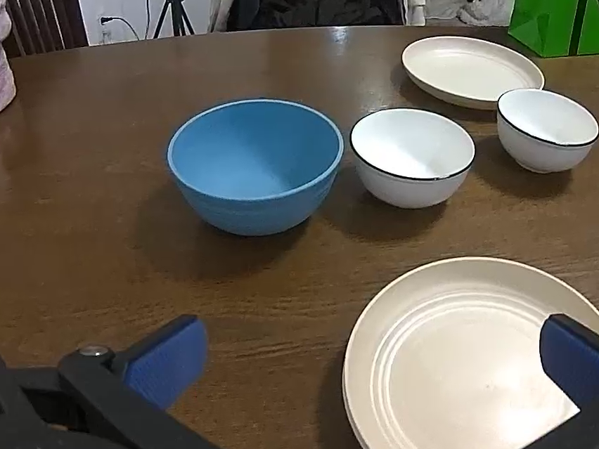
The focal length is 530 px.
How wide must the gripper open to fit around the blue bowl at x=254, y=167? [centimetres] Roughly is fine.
It measures about 14 centimetres.
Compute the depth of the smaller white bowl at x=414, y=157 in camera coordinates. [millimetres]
Looks like 526 millimetres.
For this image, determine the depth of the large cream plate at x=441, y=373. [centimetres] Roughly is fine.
Depth: 35 centimetres.
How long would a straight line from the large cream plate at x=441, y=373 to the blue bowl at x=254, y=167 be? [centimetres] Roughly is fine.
I get 26 centimetres.
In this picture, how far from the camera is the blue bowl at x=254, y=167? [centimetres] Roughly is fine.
I'd say 50 centimetres.
